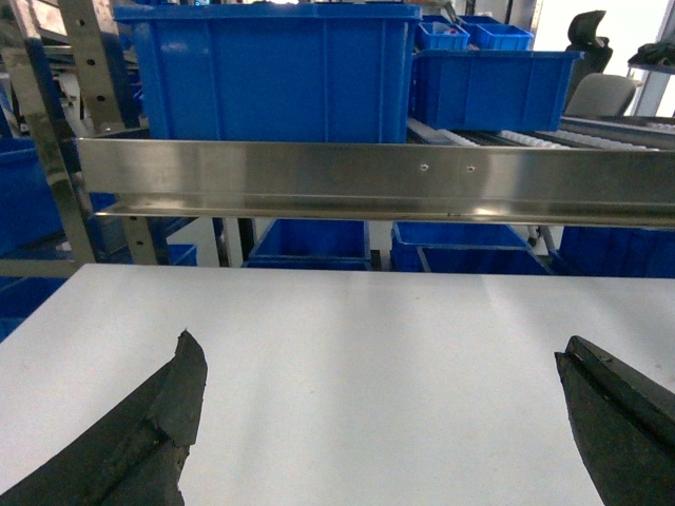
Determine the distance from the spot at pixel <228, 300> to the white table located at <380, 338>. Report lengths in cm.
roughly 20.6 cm
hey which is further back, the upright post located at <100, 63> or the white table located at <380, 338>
the upright post
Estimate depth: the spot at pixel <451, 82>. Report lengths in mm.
roughly 959 mm
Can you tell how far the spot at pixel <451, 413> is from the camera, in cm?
roughly 40.0 cm
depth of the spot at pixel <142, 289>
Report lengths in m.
roughly 0.575 m
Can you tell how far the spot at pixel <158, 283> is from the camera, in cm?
roughly 58.8 cm
